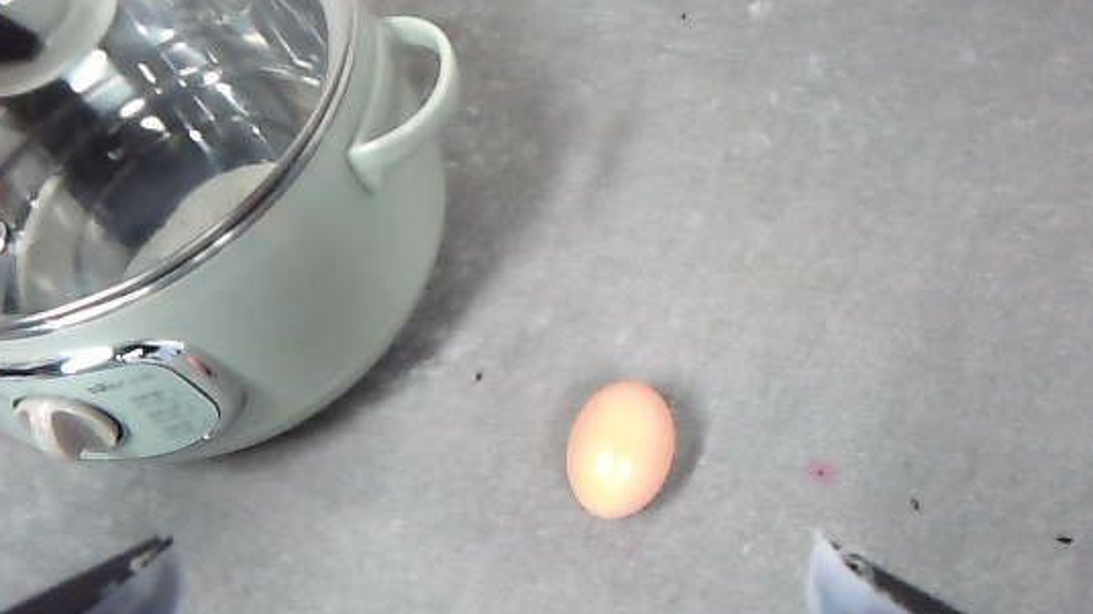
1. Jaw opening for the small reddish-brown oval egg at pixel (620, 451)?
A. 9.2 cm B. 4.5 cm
B. 4.5 cm
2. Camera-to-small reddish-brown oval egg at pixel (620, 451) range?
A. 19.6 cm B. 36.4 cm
B. 36.4 cm
